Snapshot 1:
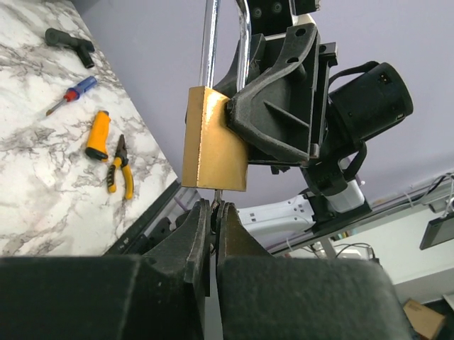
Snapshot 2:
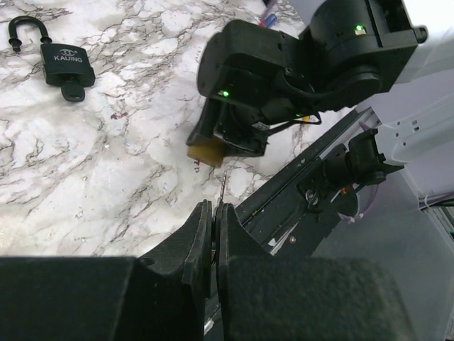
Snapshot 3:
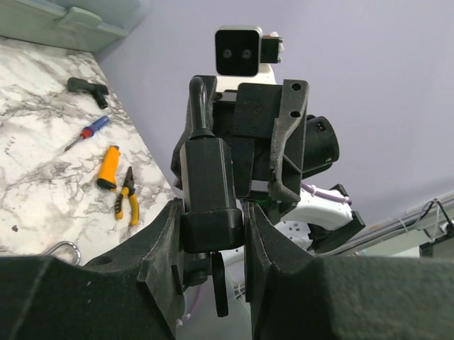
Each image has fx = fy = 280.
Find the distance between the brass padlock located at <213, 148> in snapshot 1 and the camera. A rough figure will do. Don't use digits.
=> Thirteen centimetres.
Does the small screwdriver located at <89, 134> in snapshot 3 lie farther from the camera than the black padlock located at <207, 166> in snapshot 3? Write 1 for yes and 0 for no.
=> 1
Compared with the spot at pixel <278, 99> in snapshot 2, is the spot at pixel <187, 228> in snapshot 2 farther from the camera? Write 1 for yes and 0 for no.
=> 0
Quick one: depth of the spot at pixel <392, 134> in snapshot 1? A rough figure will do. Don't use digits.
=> Sixty-eight centimetres.
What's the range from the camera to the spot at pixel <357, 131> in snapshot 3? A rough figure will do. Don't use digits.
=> Seventy-two centimetres.
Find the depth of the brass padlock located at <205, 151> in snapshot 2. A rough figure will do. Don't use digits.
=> Forty-three centimetres.
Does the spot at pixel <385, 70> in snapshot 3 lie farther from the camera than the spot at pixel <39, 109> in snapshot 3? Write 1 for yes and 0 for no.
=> 1
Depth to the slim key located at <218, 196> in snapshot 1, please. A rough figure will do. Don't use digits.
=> Fourteen centimetres.
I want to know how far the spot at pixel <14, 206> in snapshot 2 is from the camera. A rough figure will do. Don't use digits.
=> Thirty centimetres.
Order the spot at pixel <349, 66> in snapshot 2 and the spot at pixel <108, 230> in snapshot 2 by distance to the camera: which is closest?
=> The spot at pixel <349, 66> in snapshot 2.
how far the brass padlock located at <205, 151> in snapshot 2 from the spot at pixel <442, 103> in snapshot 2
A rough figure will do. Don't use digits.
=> Thirty-four centimetres.
